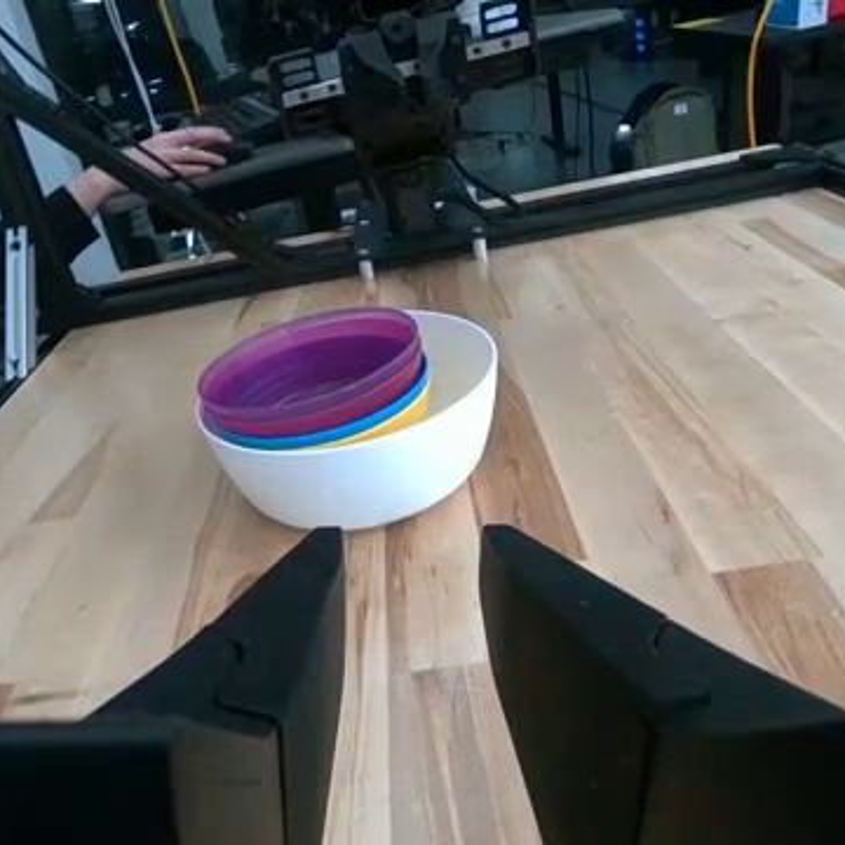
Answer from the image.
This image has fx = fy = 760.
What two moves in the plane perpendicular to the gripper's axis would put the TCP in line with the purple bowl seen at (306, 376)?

It's 3.3 centimeters left and 7.3 centimeters down in the gripper's frame.

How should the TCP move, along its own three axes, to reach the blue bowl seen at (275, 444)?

Using the gripper's own axes, the move from the fingertips to the blue bowl seen at (275, 444) is 4.2 centimeters left, 7.4 centimeters down and 22.5 centimeters forward.

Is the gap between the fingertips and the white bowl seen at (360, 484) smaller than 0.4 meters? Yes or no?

yes

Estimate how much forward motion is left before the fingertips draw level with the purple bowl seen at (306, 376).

Still 32.7 centimeters.

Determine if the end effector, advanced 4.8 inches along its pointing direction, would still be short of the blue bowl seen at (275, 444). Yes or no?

yes

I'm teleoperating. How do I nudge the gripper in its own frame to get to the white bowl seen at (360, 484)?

Measured from the fingertips in the gripper's own frame, the white bowl seen at (360, 484) lies 0.3 centimeters left, 9.0 centimeters down and 21.7 centimeters forward.

